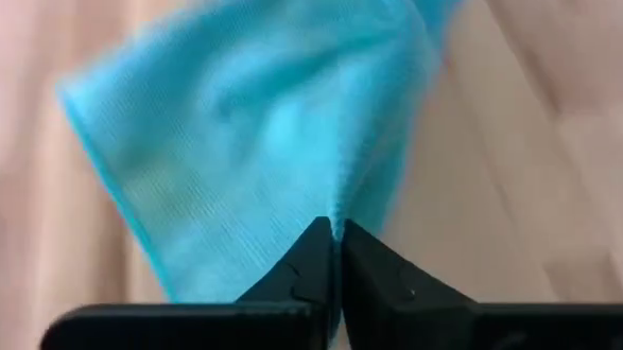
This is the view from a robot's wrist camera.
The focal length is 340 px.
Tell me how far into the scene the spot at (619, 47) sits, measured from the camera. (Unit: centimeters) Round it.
roughly 20 cm
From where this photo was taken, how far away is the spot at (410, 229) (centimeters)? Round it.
roughly 16 cm
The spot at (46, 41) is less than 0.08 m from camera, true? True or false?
false
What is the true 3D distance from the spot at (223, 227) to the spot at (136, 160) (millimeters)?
roughly 54 mm
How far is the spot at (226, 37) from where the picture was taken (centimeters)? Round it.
roughly 17 cm
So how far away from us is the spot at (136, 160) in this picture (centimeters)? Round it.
roughly 16 cm
